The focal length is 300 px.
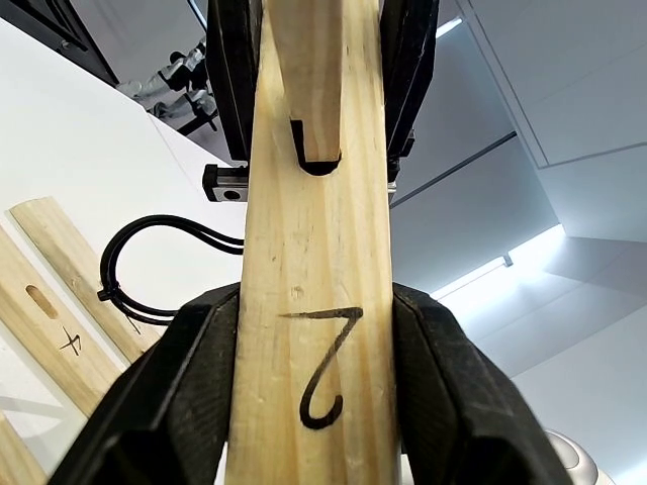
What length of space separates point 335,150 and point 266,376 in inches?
2.45

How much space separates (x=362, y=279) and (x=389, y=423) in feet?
0.116

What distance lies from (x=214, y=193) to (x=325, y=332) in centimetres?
9.2

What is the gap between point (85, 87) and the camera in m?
0.527

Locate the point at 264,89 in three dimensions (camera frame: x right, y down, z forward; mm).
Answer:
(-18, -53, 93)

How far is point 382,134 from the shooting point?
0.093 m

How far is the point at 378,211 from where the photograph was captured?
8.8 centimetres

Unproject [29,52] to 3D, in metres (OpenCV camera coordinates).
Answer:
(-0.420, -0.306, 0.427)

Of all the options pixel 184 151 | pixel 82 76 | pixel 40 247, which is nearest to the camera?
pixel 40 247

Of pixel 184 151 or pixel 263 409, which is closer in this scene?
pixel 263 409

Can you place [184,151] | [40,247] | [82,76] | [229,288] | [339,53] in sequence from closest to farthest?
[339,53]
[229,288]
[40,247]
[82,76]
[184,151]

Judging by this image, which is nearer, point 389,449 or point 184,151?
point 389,449

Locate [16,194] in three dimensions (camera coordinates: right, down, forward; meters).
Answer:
(-0.296, -0.068, 0.293)

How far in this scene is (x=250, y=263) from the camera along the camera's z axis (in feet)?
0.279

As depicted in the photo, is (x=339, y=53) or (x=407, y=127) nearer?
(x=339, y=53)

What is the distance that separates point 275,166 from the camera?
3.56 inches

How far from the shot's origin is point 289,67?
0.199ft

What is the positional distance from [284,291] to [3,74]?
0.514 metres

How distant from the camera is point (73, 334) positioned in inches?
9.89

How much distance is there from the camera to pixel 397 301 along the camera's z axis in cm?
8.2

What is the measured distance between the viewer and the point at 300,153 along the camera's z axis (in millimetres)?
86

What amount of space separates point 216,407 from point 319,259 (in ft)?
0.142
